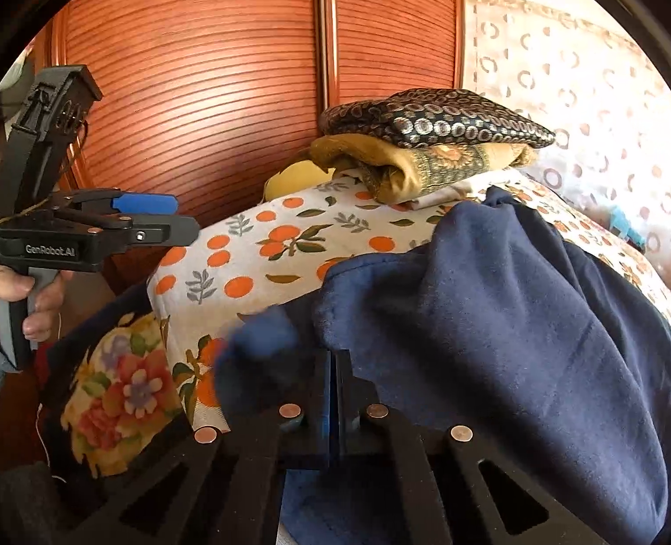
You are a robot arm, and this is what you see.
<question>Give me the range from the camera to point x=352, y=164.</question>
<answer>That's 31.6 cm.</answer>
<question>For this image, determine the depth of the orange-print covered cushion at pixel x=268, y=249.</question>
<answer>It's 23.7 cm away.</answer>
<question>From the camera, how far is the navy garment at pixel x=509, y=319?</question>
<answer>Maybe 12.4 cm.</answer>
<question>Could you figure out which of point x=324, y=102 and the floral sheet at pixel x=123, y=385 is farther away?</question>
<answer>Point x=324, y=102 is the more distant one.</answer>
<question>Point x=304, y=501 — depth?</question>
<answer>Close to 8.6 cm.</answer>
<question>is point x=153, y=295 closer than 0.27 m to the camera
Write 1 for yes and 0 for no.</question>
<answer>1</answer>
